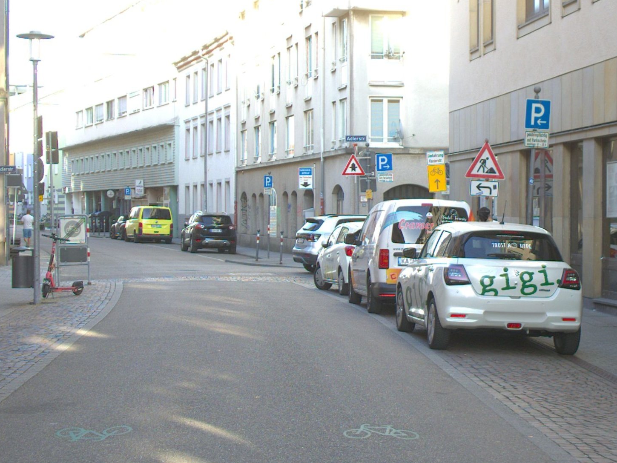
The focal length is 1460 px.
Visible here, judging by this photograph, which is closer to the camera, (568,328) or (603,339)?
(568,328)

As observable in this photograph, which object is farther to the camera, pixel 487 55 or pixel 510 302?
pixel 487 55

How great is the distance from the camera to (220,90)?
2933 inches

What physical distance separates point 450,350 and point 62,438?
753 cm

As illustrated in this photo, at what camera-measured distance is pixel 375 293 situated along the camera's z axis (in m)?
24.2

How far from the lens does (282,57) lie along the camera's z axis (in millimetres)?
59478

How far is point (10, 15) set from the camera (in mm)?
44129

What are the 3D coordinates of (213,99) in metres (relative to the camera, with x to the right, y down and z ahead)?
(-5.01, -6.91, 76.87)

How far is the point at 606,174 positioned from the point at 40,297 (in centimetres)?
1113

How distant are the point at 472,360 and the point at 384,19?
31.4m

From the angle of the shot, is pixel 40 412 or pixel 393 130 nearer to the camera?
pixel 40 412

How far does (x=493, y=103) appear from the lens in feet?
103

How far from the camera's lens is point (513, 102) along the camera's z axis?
97.0 feet

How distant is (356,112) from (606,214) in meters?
24.8

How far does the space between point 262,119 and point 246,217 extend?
5.36 metres

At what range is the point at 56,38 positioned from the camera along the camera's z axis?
87.7 ft

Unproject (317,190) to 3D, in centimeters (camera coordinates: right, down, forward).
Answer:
(34, -149, 5299)

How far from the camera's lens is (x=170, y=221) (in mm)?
74398

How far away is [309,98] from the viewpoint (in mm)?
54393

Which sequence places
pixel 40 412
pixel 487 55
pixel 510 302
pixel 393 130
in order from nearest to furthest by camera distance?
pixel 40 412, pixel 510 302, pixel 487 55, pixel 393 130

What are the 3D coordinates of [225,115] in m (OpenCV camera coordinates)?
(-4.20, -5.84, 73.75)

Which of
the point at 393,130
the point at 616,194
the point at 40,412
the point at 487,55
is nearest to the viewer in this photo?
the point at 40,412

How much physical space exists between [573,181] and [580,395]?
1273cm
